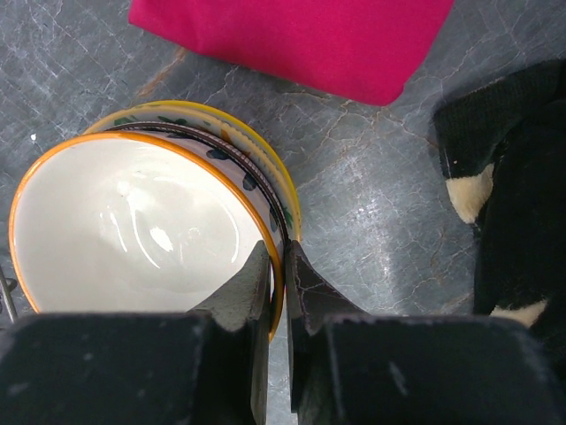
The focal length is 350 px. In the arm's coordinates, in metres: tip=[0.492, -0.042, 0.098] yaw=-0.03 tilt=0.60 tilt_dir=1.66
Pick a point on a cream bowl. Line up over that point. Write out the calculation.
Cream bowl: at (126, 223)
Going straight down, the gripper lands at: (278, 252)
Error right in the image ~ -0.075 m
Error up in the image ~ 0.006 m
Image right, in the arm's axes = (cos(yaw), sin(yaw)) = (cos(-0.03), sin(-0.03)) = (1.000, -0.030)
Image up, in the arm's axes = (-sin(yaw), cos(yaw)) = (0.030, 1.000)
Move = error right * image right + error up * image up = -0.075 * (1.000, -0.030) + 0.006 * (0.030, 1.000) = (-0.075, 0.008) m
Goal = tip + move = (0.492, -0.042) + (-0.075, 0.008) = (0.417, -0.034) m
Length of the move = sqrt((-0.075)**2 + 0.008**2) = 0.075 m
Lined up before the move (within 0.02 m)? 0.075 >= 0.02, so no
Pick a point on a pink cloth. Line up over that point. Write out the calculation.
Pink cloth: at (355, 49)
Going straight down, the gripper lands at: (278, 252)
Error right in the image ~ 0.032 m
Error up in the image ~ 0.087 m
Image right, in the arm's axes = (cos(yaw), sin(yaw)) = (cos(-0.03), sin(-0.03)) = (1.000, -0.030)
Image up, in the arm's axes = (-sin(yaw), cos(yaw)) = (0.030, 1.000)
Move = error right * image right + error up * image up = 0.032 * (1.000, -0.030) + 0.087 * (0.030, 1.000) = (0.035, 0.086) m
Goal = tip + move = (0.492, -0.042) + (0.035, 0.086) = (0.527, 0.044) m
Length of the move = sqrt(0.035**2 + 0.086**2) = 0.093 m
Lined up before the move (within 0.02 m)? 0.093 >= 0.02, so no
